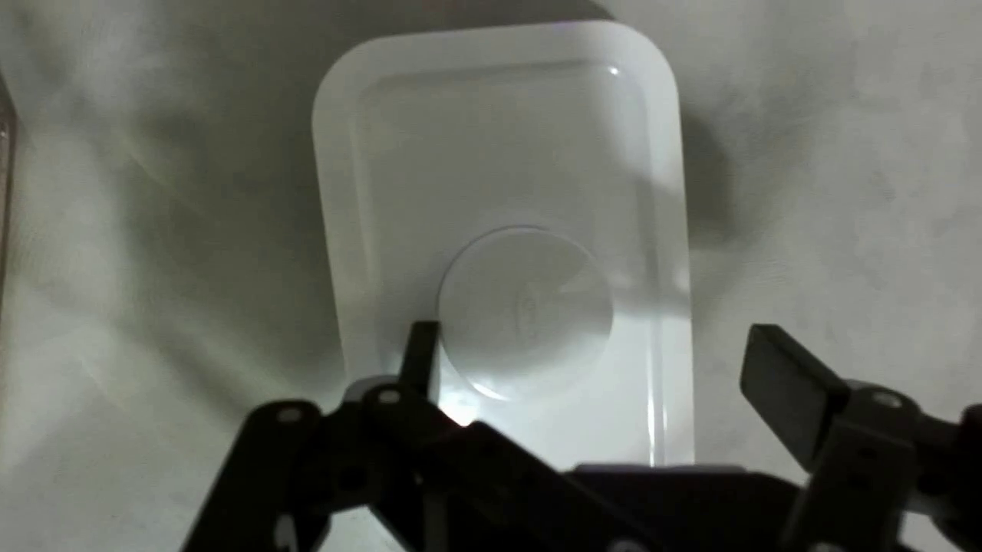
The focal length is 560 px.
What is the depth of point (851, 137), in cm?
20.3
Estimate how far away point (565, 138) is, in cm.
18.2
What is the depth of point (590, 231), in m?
0.188
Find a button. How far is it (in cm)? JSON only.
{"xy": [527, 311], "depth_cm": 18.3}
